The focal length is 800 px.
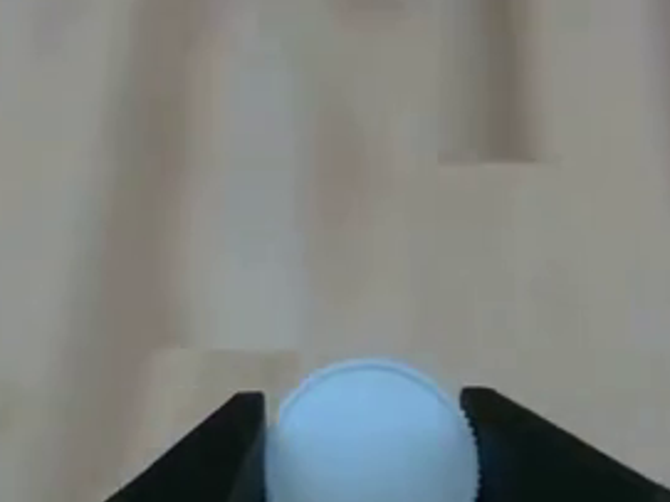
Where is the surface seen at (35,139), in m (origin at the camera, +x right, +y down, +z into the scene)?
(-0.121, -0.045, 0.318)

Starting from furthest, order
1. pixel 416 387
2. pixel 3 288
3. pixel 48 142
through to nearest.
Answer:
pixel 48 142 → pixel 3 288 → pixel 416 387

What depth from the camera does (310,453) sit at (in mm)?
94

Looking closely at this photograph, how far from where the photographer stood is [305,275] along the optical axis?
0.947ft

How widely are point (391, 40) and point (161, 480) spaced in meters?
0.285

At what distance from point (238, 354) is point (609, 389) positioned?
12.4 cm

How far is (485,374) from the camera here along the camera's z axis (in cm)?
27.1

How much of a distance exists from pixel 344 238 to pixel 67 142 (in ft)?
0.391

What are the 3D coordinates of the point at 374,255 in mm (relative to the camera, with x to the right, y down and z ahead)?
(14, 2, 292)

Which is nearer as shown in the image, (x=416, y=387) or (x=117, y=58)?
(x=416, y=387)

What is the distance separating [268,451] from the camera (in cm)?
9.5

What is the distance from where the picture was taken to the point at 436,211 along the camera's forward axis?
0.982 feet

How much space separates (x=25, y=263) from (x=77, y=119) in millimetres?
66

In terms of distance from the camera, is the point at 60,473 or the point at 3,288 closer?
the point at 60,473

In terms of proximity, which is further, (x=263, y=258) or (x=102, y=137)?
(x=102, y=137)

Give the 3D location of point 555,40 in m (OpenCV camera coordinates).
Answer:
(0.088, -0.085, 0.334)

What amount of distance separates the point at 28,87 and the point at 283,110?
0.108 meters

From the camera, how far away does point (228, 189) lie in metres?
0.306

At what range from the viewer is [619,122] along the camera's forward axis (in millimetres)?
315

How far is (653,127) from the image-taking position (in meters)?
0.314

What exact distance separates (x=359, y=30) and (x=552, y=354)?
0.156 metres

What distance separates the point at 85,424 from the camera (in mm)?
265

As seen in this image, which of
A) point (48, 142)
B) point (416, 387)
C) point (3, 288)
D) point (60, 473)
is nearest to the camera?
point (416, 387)
